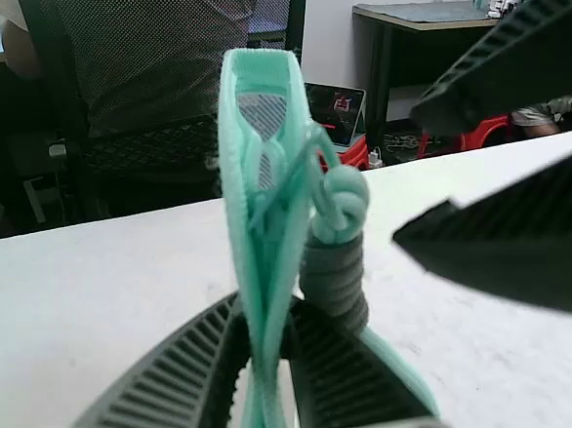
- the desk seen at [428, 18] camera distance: 214.3 centimeters
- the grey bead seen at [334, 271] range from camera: 10.3 centimeters
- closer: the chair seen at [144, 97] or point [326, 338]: point [326, 338]
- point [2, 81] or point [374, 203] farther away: point [2, 81]
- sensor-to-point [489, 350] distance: 31.1 centimeters
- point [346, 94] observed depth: 143.3 centimeters
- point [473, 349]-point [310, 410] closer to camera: point [310, 410]
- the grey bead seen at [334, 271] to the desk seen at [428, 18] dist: 235.3 centimeters
